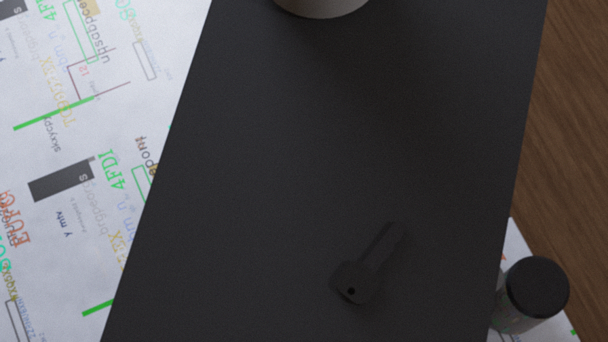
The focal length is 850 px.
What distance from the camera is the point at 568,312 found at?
1.901 meters

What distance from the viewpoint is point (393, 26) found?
47.9cm

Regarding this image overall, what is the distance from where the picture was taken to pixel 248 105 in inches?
18.22

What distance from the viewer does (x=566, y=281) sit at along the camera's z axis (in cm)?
87.3

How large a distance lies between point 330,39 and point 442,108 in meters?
0.073

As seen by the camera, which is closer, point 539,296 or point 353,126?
point 353,126

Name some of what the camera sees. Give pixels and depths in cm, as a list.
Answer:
- can (530, 295): 86.8 cm

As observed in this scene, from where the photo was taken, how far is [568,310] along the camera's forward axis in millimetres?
1903

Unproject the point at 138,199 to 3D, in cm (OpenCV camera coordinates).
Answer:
(-19.9, 3.4, 102.4)

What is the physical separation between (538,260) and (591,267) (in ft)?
3.739

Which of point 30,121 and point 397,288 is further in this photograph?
point 30,121

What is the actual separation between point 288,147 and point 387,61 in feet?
0.246

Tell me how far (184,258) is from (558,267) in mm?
552

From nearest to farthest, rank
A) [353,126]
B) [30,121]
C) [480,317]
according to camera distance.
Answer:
[480,317] < [353,126] < [30,121]

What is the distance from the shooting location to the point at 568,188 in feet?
6.550

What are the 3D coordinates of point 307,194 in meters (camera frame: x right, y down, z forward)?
(0.002, 0.012, 0.447)

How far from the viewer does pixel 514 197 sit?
1988 millimetres

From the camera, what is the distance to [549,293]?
34.21 inches
